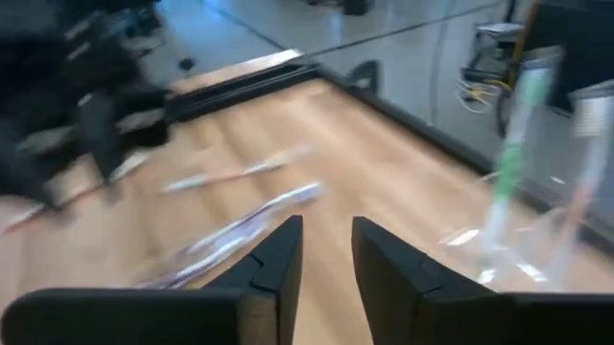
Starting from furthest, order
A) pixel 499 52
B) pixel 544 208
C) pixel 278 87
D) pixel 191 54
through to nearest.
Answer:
1. pixel 191 54
2. pixel 499 52
3. pixel 278 87
4. pixel 544 208

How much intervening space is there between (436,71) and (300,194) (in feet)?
8.452

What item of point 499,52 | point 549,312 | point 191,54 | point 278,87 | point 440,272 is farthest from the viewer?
point 191,54

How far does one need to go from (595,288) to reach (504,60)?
294.6 cm

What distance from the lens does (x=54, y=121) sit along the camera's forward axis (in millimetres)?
215

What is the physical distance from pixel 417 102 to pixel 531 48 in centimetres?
72.9

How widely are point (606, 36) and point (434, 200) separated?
2118mm

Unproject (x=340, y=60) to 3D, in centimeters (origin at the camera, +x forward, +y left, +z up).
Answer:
(283.1, -32.0, 104.0)

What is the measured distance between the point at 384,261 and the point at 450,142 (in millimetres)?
418

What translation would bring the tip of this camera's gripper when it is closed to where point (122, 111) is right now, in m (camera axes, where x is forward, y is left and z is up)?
(0.134, 0.154, 0.068)

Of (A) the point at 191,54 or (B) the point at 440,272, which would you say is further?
(A) the point at 191,54

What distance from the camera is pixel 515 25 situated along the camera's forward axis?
276.1cm

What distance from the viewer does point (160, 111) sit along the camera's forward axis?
0.895 feet

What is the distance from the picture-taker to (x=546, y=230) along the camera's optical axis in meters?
0.338

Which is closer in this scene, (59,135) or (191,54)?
(59,135)

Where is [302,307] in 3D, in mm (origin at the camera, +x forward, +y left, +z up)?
(290, 2, -124)

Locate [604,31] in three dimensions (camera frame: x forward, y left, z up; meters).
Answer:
(1.674, -1.621, 0.778)

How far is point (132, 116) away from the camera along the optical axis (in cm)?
25.4

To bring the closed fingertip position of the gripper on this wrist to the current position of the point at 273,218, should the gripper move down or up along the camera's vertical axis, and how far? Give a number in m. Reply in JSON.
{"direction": "down", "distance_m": 0.034}

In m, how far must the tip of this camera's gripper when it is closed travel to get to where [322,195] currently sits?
0.289

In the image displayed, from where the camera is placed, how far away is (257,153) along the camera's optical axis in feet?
1.539

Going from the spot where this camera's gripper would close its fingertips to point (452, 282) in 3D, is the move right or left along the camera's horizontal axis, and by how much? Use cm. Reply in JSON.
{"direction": "right", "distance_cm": 2.0}

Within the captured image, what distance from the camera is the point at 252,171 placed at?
0.441 metres

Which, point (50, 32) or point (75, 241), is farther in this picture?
point (75, 241)

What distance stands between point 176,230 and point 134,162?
17.1 cm

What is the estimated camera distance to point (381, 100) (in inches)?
21.21

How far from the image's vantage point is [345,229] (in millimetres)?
355
